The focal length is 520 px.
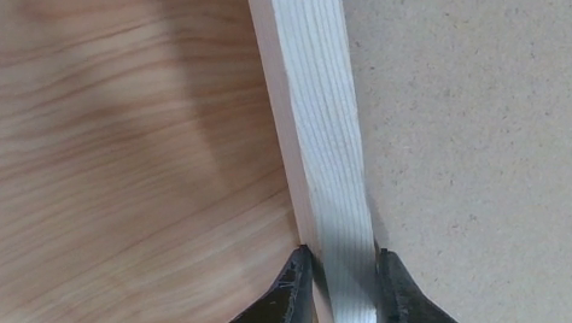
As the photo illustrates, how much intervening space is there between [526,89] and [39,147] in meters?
0.151

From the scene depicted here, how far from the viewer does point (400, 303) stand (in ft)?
0.322

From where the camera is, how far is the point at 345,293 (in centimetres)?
14.2

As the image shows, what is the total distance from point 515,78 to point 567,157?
44mm

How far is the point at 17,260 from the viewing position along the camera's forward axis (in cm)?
15.4

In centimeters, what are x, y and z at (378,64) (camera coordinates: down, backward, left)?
(-2.8, -15.0, -2.7)

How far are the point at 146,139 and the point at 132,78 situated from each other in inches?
0.67

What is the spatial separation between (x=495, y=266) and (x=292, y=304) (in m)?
0.122

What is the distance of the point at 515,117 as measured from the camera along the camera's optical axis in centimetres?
17.4

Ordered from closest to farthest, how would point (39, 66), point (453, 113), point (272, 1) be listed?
point (272, 1) → point (39, 66) → point (453, 113)

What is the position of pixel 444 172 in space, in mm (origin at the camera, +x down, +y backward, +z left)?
(4, -170, -53)

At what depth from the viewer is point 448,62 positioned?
0.159 metres

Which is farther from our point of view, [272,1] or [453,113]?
[453,113]

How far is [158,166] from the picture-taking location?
0.515ft

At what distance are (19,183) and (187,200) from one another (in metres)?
0.044

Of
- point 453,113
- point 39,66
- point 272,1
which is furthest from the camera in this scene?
point 453,113

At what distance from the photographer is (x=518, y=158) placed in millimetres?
180

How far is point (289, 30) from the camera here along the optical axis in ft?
0.404

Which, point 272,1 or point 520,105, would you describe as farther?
point 520,105

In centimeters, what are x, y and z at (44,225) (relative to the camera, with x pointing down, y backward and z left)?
(1.8, -15.3, 6.7)

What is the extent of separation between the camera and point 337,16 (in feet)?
0.410

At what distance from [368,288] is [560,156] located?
0.099 meters
